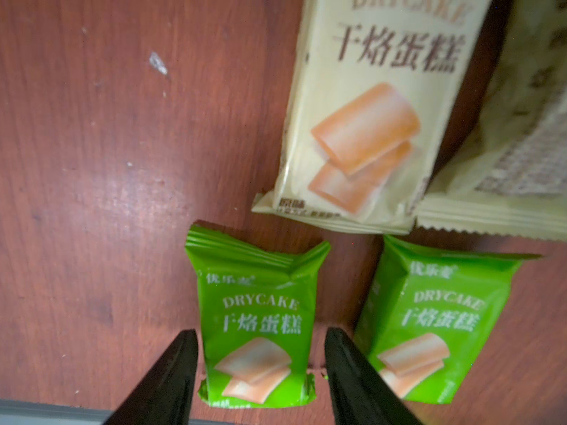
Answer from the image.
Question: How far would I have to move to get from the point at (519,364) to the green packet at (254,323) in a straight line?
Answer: 5.5 inches

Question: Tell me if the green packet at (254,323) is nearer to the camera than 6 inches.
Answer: Yes

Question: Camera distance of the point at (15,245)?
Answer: 3.3 inches

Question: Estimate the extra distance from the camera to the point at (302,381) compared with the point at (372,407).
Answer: 1.1 inches

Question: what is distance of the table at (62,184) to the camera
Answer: 3.0 inches

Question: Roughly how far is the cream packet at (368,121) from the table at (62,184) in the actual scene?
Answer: 3.9 inches

